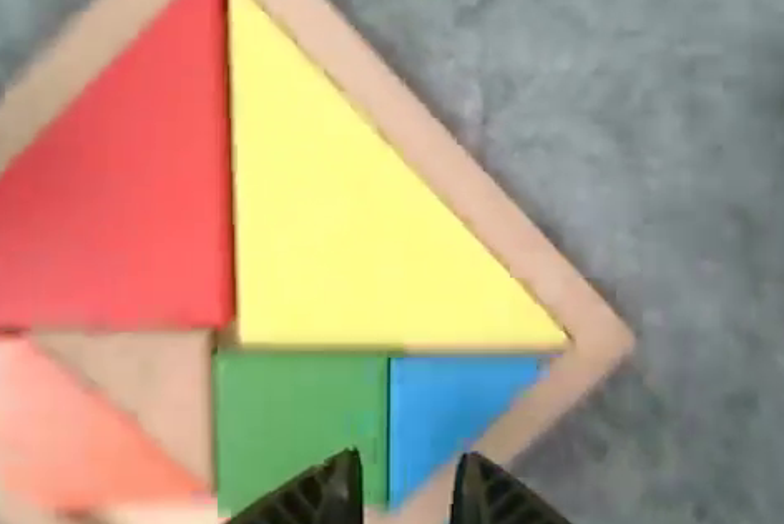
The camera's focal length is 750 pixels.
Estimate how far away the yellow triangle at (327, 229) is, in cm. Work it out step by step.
Physical size ≈ 4.3 cm
Edge pixels: (240, 311), (401, 160)
Apparent size = √((401 - 240)² + (311 - 160)²) = 221 px
Depth = focal length × physical size / apparent size = 750 × 4.3 / 221 = 14.6 cm
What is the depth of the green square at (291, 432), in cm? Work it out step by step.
Physical size ≈ 3.4 cm
Edge pixels: (216, 432), (386, 432)
Apparent size = 386 - 216 = 170 px
Depth = focal length × physical size / apparent size = 750 × 3.4 / 170 = 15.0 cm
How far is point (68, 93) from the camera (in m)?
0.137
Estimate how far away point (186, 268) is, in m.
0.144
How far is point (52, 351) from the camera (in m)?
0.144
